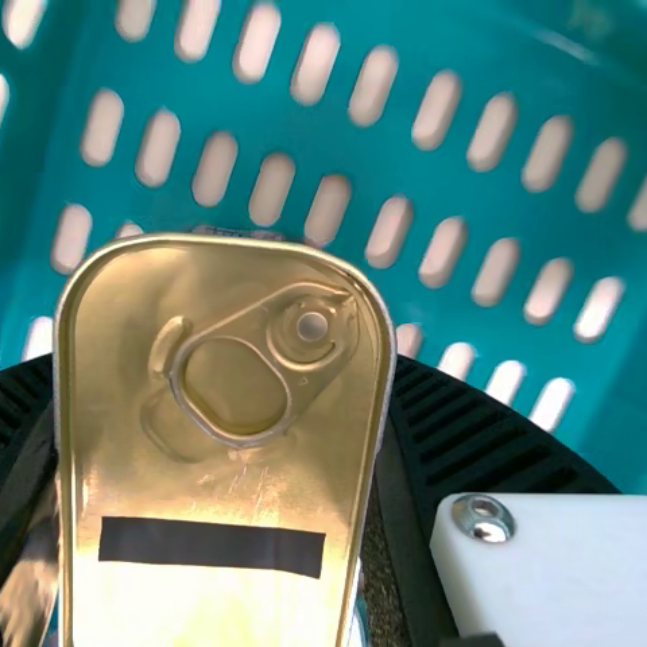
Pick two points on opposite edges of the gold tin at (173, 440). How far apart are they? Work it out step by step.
Actual size ≈ 5.6 cm
Opposite edges: (57, 440), (375, 440)
Size in the image = 375 − 57 = 318 px
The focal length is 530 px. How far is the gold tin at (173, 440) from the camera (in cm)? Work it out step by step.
Distance from the camera = focal length × actual size ÷ size in the image = 530 × 5.6 ÷ 318 = 9.3 cm
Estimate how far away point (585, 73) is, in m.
0.15
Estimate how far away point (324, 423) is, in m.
0.09
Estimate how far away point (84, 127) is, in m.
0.16
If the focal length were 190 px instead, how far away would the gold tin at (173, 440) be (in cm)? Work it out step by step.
Distance from the camera = focal length × actual size ÷ size in the image = 190 × 5.6 ÷ 318 = 3.3 cm
